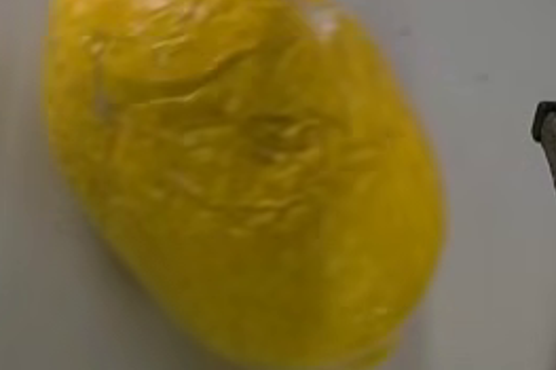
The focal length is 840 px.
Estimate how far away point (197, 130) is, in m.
0.119
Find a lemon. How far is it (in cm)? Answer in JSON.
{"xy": [242, 144], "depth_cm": 11.9}
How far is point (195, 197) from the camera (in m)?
0.120
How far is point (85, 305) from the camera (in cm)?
13.3
